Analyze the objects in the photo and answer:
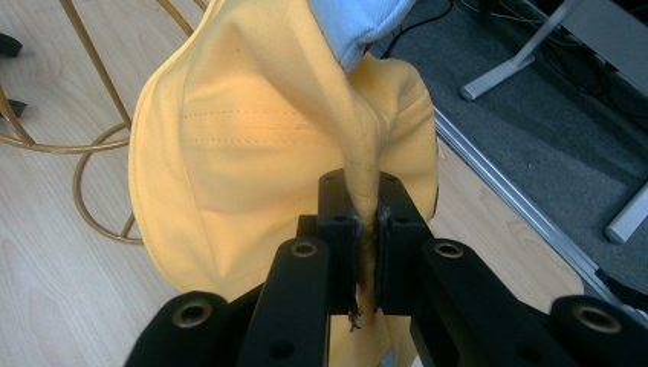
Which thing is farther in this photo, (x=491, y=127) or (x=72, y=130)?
(x=491, y=127)

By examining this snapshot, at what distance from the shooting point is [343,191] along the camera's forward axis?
9.5 centimetres

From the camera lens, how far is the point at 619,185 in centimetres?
134.1

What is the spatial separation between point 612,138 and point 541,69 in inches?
17.08

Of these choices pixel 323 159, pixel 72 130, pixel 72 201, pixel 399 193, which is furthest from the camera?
pixel 72 130

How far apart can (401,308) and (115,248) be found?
0.339 meters

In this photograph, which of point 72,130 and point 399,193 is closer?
point 399,193

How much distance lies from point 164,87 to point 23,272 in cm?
27.0

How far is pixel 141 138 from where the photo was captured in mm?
178

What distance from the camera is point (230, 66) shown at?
13.7 centimetres

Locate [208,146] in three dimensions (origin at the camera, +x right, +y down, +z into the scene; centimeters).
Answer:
(-5.1, -1.7, 14.8)

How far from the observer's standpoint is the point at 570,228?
1209 mm

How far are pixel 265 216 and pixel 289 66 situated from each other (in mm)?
71

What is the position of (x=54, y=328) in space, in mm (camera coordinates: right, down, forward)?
(-239, 128, 294)

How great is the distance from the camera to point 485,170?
1.214m

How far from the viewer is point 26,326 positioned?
11.44 inches

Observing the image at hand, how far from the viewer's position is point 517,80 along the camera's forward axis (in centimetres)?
150.9
